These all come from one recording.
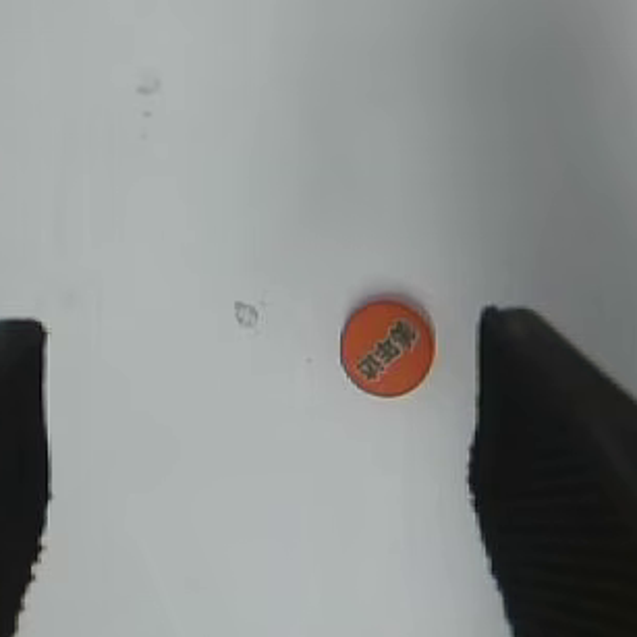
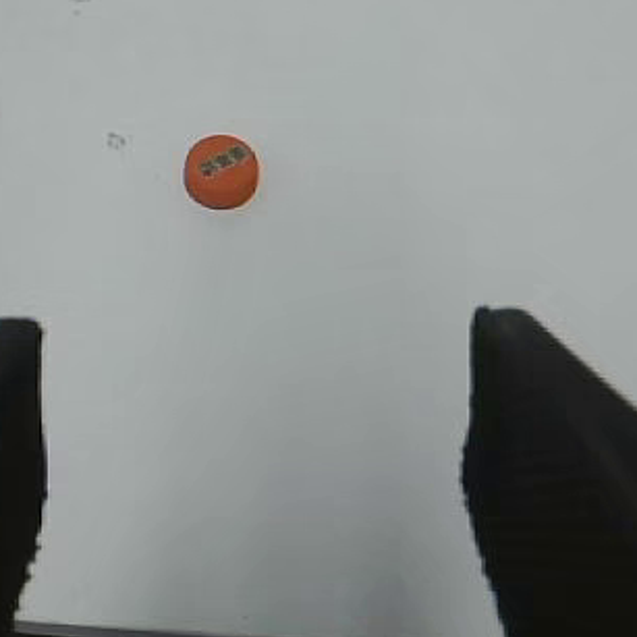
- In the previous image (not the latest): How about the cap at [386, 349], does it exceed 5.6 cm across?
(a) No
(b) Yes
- (a) No
